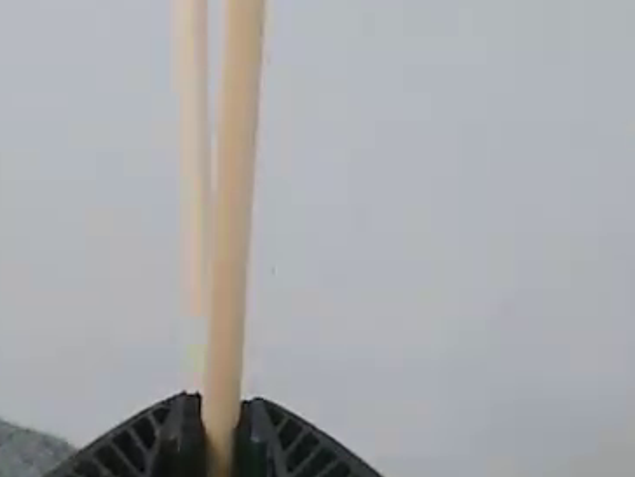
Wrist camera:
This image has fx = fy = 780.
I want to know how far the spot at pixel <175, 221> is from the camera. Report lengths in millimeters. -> 408 mm.
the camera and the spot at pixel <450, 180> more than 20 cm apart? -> Yep.
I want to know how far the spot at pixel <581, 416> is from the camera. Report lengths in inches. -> 15.0 in.
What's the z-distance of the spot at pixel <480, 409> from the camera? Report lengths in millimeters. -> 398 mm.
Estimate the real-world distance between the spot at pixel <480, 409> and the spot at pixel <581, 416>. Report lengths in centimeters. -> 4.7 cm.
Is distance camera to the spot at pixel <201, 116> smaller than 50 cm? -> Yep.
